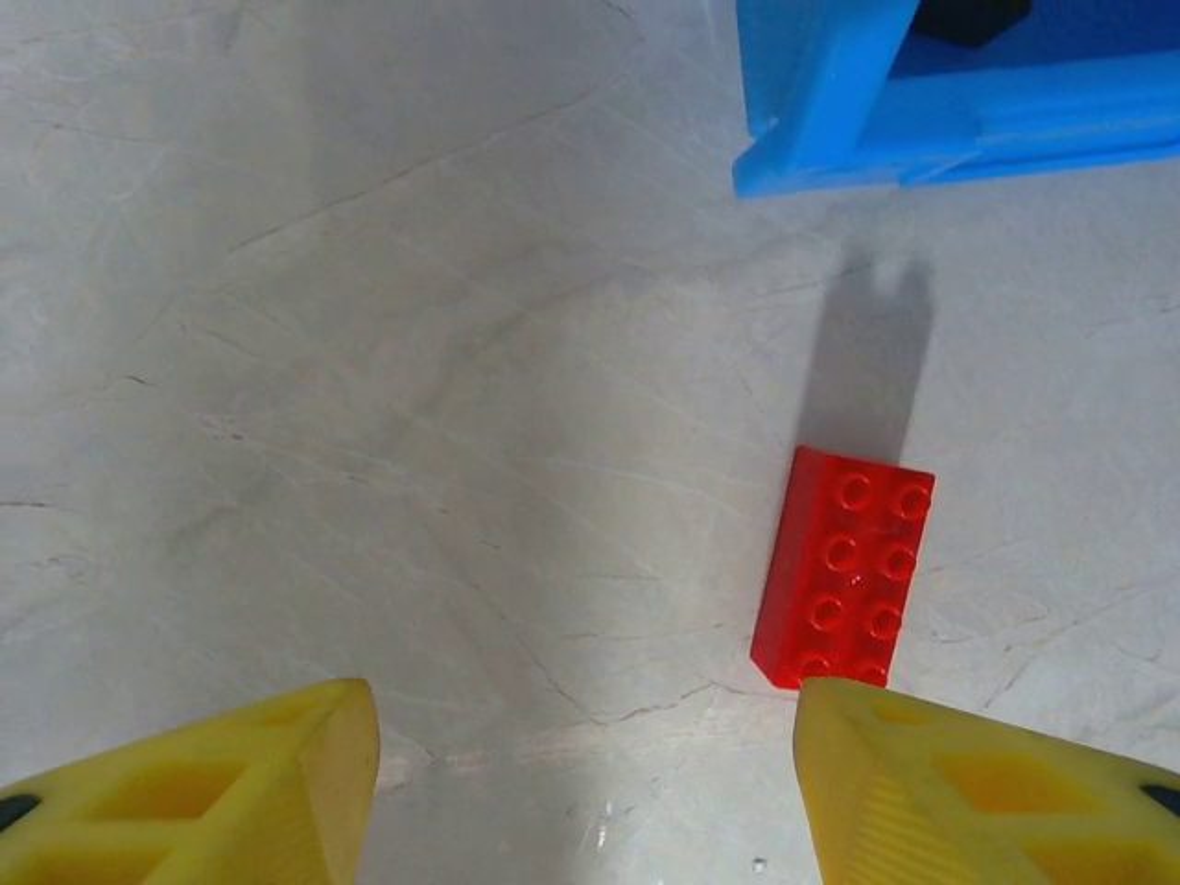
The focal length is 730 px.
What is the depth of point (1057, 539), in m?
0.214
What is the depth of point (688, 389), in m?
0.197
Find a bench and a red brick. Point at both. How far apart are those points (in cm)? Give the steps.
Bench: pixel (369, 369), depth ~ 18.7 cm
Red brick: pixel (849, 568), depth ~ 18.2 cm
Gap across the image ~ 13.3 cm
Depth gap = 18.7 - 18.2 = 0.5 cm
Distance = sqrt(gap across the image**2 + depth gap**2) = sqrt(13.3**2 + 0.5**2) = 13.3 cm
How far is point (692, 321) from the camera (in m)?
0.195
